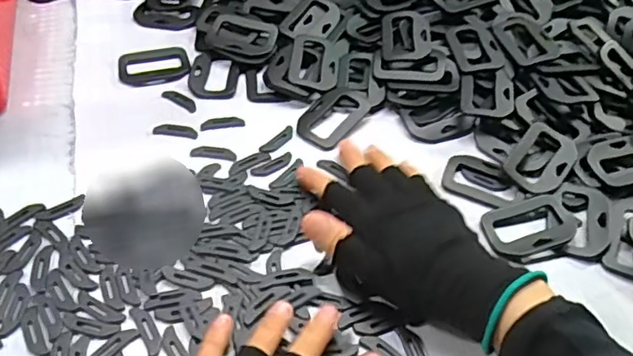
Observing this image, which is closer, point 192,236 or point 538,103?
point 192,236

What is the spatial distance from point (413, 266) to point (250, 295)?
106mm

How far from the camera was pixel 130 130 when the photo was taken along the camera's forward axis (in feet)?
1.553

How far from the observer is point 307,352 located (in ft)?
1.050

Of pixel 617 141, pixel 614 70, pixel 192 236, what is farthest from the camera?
pixel 614 70

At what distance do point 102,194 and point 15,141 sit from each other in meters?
0.099

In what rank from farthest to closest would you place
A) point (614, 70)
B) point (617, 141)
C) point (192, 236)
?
point (614, 70) > point (617, 141) > point (192, 236)

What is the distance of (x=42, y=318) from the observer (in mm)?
355

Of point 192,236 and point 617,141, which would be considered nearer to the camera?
point 192,236

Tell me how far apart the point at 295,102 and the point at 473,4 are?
207 millimetres

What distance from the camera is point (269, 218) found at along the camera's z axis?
1.354ft

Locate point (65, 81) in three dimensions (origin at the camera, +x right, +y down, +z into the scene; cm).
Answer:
(-21.8, -8.4, 51.2)

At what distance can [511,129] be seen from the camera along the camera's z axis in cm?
46.6

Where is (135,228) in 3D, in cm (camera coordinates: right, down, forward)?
(-12.5, 3.5, 40.7)

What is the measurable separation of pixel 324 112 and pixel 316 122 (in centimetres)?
1.2

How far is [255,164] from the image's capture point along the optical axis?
0.452 metres

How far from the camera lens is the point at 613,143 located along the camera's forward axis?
0.459 meters

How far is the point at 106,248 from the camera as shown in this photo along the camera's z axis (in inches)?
15.52

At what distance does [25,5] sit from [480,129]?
461 millimetres

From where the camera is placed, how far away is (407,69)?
516 mm

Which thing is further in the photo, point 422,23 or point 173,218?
point 422,23

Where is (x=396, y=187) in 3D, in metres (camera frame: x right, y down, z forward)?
(0.056, 0.007, 0.415)

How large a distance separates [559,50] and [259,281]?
32.9 centimetres
